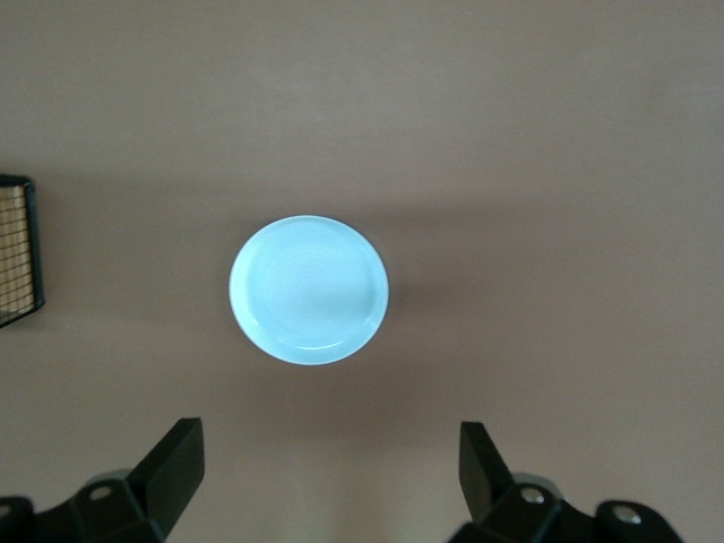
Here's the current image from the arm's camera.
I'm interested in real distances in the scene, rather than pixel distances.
| measured distance pixel [341, 37] to pixel [663, 384] | 589 mm |
| pixel [403, 522] depth | 623 mm |
| pixel [579, 205] distance from lens | 511 mm |
| pixel [341, 37] camera distance | 461 mm |
| direct distance pixel [225, 227]–pixel [334, 121] | 175 mm |
| range to pixel [225, 227] | 512 mm |
